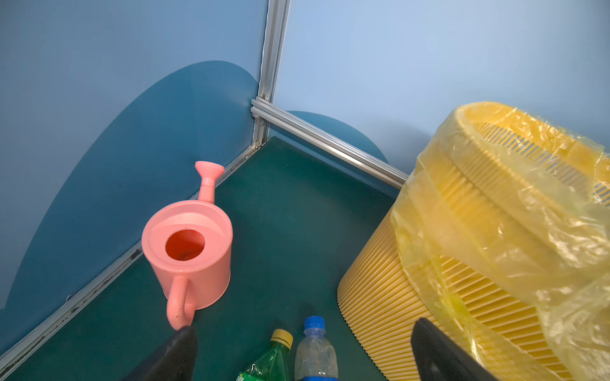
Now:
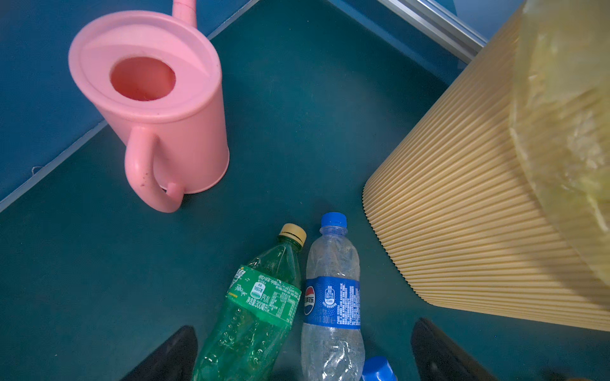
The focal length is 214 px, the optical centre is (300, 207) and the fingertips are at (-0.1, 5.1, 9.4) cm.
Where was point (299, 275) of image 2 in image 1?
[288, 377]
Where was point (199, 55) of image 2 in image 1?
[219, 224]
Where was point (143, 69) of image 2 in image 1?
[184, 236]
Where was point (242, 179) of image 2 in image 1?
[239, 291]
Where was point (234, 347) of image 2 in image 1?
out of view
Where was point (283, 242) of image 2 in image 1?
[274, 346]
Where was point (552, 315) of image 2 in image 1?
out of view
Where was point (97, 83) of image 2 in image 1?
[157, 252]
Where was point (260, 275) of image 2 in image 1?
[256, 380]
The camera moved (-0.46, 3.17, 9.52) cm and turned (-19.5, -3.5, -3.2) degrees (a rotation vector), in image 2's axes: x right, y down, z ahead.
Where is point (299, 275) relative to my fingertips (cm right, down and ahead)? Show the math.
Match in image 1: (288, 377)
Lens distortion: small
Without the rotation = (288, 377) rotated by (19.5, 3.5, 3.2) degrees = (296, 280)
Disparity in y = 280 - 275 = 5 px, too small to triangulate
Depth by eye ≈ 21.3 cm
Right of the camera ≈ -0.1 cm
Down from the camera ≈ 6.4 cm
Offset = (right, down, depth) - fingertips = (-0.1, 6.4, 21.3) - (-0.1, 5.1, 9.4) = (0.0, 1.3, 11.9) cm
Between the fingers? no
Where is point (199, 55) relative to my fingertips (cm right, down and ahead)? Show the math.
Match in image 1: (219, 224)
Lens distortion: small, but non-square pixels can throw off triangulation
Depth by eye ≈ 16.3 cm
Right of the camera ≈ -7.7 cm
Down from the camera ≈ -10.9 cm
Offset = (right, down, depth) - fingertips = (-7.7, -10.9, 16.3) - (-0.1, 5.1, 9.4) = (-7.6, -16.0, 6.9) cm
Between the fingers? no
